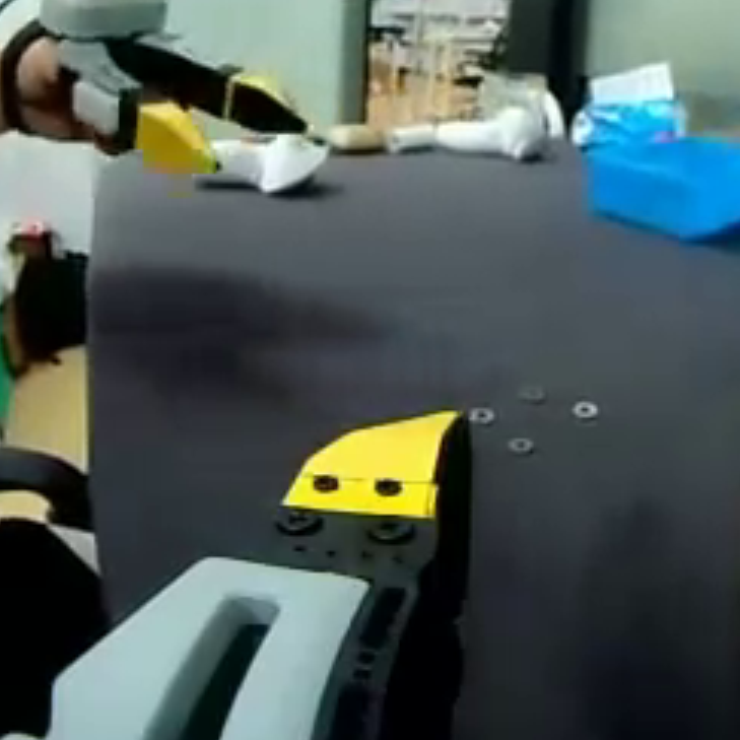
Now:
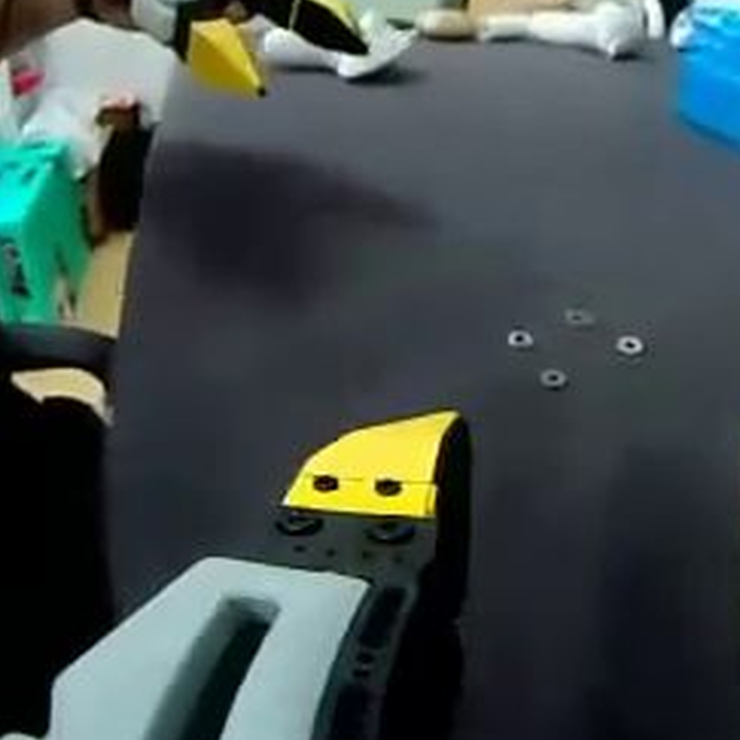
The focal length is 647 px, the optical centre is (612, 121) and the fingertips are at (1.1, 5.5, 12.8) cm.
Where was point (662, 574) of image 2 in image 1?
[644, 603]
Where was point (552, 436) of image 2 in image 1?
[526, 497]
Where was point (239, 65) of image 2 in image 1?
[191, 142]
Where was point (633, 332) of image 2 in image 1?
[586, 398]
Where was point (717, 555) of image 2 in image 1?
[702, 580]
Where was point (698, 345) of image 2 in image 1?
[650, 404]
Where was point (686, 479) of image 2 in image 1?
[656, 522]
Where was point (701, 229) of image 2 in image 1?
[632, 306]
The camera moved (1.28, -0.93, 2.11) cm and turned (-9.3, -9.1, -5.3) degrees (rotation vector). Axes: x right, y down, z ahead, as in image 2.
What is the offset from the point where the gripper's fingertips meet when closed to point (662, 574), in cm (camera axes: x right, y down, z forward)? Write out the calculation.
In image 1: (644, 603)
Lens distortion: too large to triangulate
Depth ≈ 15.0 cm
Right of the camera ≈ 1.4 cm
Down from the camera ≈ 12.8 cm
Offset = (right, down, depth) − fingertips = (1.4, 12.8, 15.0) − (1.1, 5.5, 12.8) = (0.3, 7.3, 2.2) cm
Between the fingers? no
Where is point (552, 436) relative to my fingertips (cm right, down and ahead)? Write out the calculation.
In image 1: (526, 497)
Lens distortion: too large to triangulate
Depth ≈ 19.9 cm
Right of the camera ≈ -2.0 cm
Down from the camera ≈ 10.6 cm
Offset = (right, down, depth) − fingertips = (-2.0, 10.6, 19.9) − (1.1, 5.5, 12.8) = (-3.1, 5.1, 7.1) cm
Between the fingers? no
